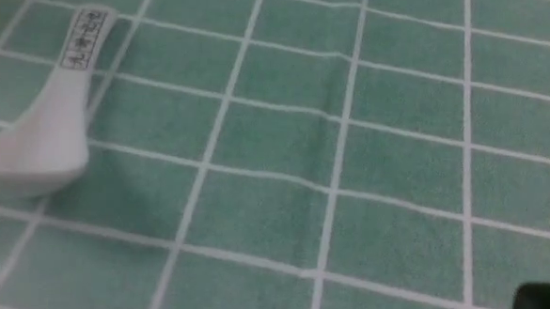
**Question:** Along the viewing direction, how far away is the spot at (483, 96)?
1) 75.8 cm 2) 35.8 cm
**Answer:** 2

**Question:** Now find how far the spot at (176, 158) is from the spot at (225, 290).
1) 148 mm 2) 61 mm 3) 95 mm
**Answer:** 2

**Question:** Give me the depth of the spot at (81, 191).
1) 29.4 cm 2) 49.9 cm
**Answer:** 1

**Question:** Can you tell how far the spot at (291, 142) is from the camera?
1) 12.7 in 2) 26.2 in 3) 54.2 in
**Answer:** 1

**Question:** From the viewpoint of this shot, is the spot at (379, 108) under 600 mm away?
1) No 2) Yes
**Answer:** 2

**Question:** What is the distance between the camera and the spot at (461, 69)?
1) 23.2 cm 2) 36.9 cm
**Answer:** 2

